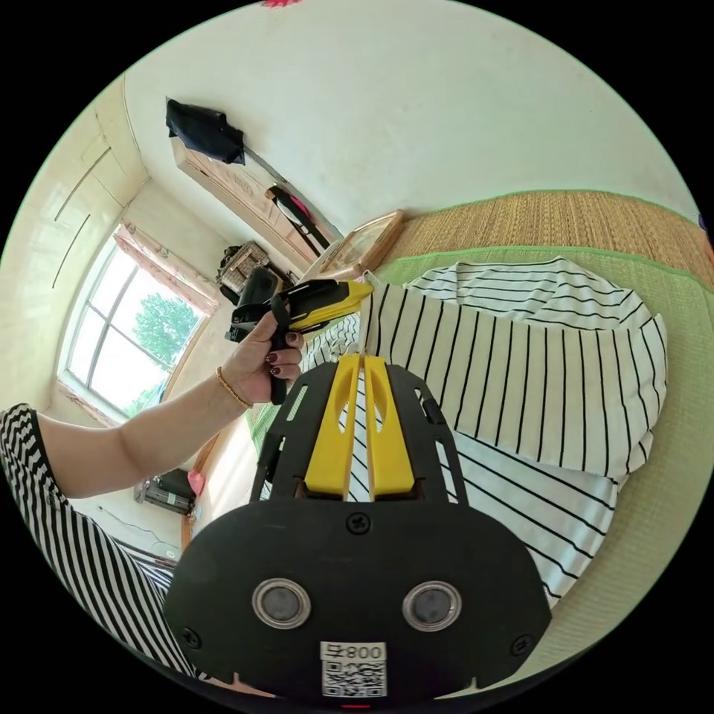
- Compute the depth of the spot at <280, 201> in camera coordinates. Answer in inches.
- 34.3 inches
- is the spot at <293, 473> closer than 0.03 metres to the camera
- no
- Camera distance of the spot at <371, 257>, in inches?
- 24.0 inches
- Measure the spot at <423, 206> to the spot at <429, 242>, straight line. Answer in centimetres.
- 23.6 centimetres
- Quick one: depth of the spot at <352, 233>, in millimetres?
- 860 millimetres
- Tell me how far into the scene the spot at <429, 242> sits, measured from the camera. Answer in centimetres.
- 50.0 centimetres
